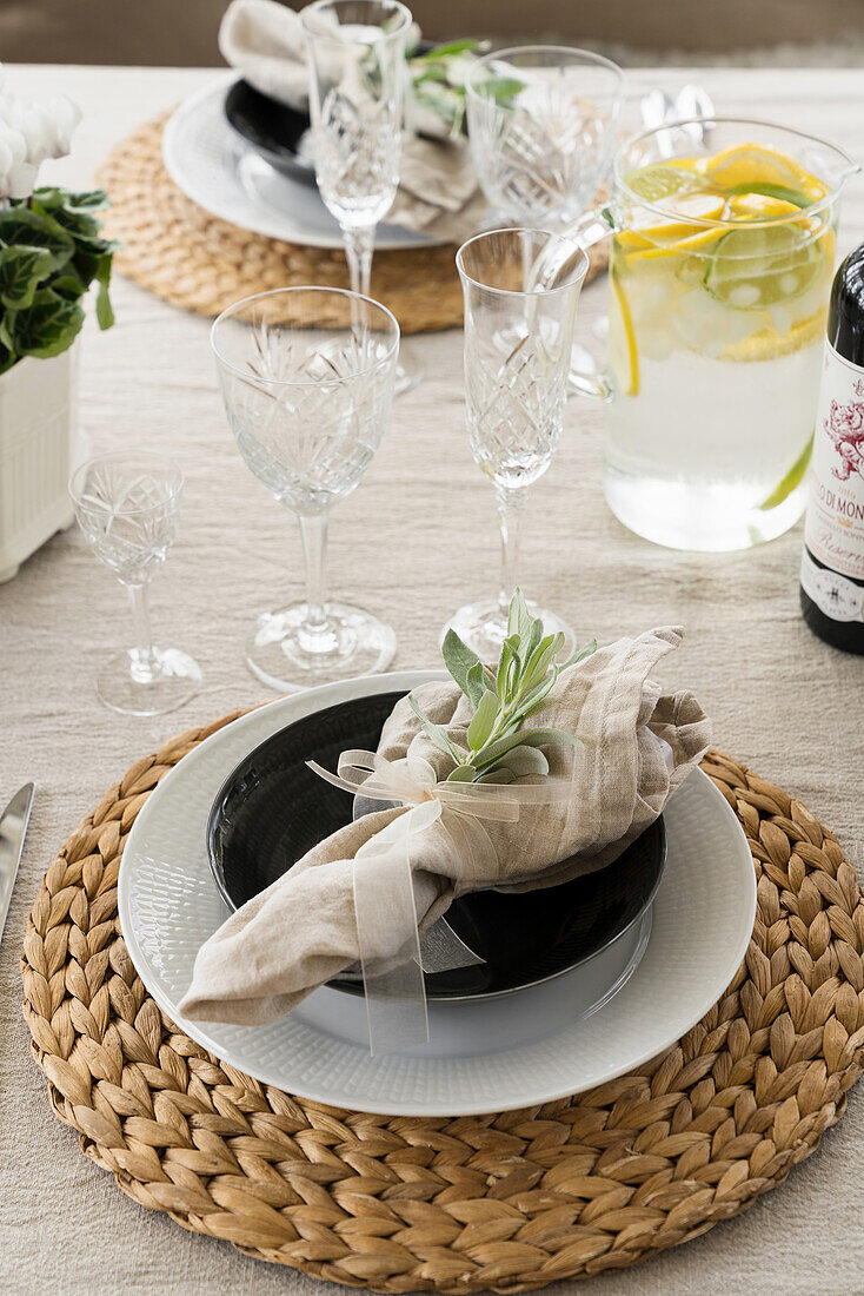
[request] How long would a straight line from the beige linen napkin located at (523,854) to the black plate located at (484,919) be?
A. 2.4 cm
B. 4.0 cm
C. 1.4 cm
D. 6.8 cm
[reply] B.
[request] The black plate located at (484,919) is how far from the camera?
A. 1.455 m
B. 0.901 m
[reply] B.
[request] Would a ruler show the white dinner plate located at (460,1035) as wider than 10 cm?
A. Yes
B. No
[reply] A.
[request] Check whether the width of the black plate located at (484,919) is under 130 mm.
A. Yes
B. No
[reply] B.
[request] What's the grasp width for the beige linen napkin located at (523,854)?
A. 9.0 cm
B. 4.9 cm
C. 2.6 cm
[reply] A.
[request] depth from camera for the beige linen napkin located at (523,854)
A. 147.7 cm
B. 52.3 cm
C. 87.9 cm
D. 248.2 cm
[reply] C.
